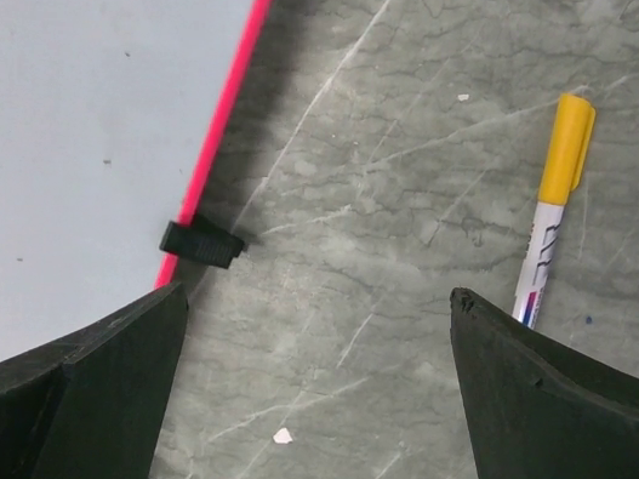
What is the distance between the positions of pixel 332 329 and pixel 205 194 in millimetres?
87

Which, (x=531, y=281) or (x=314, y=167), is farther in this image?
(x=314, y=167)

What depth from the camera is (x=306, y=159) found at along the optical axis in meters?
0.235

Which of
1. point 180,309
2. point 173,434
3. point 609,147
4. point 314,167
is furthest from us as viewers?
point 173,434

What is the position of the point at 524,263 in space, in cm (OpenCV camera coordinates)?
(8.4, 1.0, 21.4)

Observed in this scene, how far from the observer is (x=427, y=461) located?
0.247 meters

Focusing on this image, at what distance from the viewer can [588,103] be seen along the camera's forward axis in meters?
0.193

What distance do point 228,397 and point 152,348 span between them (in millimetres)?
152

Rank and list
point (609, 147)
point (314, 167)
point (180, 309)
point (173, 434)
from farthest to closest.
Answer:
point (173, 434), point (314, 167), point (609, 147), point (180, 309)

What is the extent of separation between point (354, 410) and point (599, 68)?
7.15 inches

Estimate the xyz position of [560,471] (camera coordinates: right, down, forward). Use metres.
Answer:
(0.035, 0.034, 0.075)

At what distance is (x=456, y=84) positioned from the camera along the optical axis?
0.213 m

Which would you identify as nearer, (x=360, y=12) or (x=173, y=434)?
(x=360, y=12)

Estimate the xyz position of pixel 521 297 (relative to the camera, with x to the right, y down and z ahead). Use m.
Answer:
(0.083, 0.024, 0.213)

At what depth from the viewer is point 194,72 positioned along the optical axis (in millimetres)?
236

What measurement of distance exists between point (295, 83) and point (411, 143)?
5.8 cm

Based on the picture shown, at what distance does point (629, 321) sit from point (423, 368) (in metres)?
0.088

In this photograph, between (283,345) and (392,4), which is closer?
(392,4)

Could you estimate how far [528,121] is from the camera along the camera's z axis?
0.208 metres

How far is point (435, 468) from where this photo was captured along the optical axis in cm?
24.7

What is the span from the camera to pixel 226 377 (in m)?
0.267

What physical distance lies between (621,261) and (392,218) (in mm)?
95

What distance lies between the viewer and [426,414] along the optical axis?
0.243m
